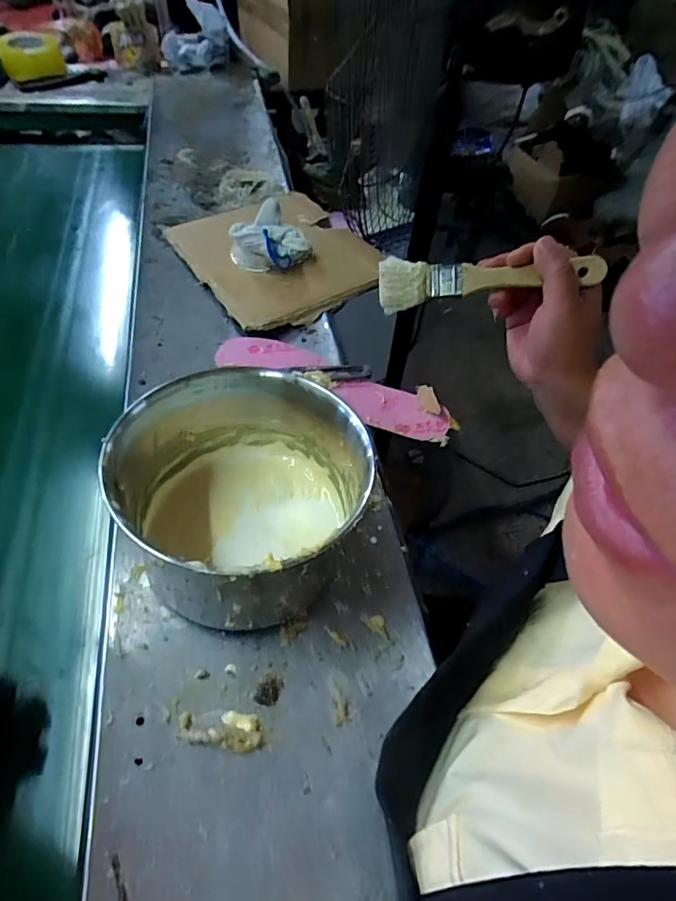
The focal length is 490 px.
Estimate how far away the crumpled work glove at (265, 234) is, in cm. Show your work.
Edge pixels: (239, 267), (293, 225)
Actual size parallel to the image plane: about 8.8 cm
Size in pixels = sqrt((293 - 239)^2 + (267 - 225)^2) = 68 px
Depth = focal length * actual size / size in pixels = 490 * 8.8 / 68 = 63.4 cm
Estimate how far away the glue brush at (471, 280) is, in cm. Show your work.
Edge pixels: (378, 281), (604, 280)
Actual size parallel to the image plane: about 17.0 cm
Size in pixels = sqrt((604 - 378)^2 + (281 - 280)^2) = 226 px
Depth = focal length * actual size / size in pixels = 490 * 17.0 / 226 = 36.9 cm
